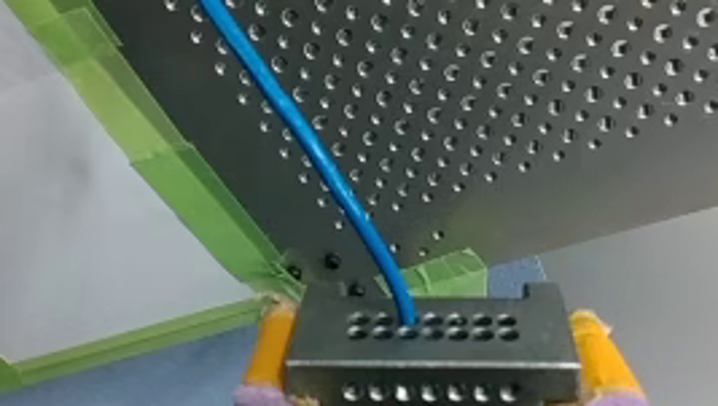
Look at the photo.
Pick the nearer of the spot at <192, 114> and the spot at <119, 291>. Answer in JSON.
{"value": "spot at <192, 114>"}

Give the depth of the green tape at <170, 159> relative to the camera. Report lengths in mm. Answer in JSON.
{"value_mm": 480}

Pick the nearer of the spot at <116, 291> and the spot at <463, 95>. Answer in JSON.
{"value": "spot at <463, 95>"}

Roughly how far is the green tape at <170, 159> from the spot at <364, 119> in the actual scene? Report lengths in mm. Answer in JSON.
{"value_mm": 121}

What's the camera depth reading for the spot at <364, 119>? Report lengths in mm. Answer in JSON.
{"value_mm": 437}

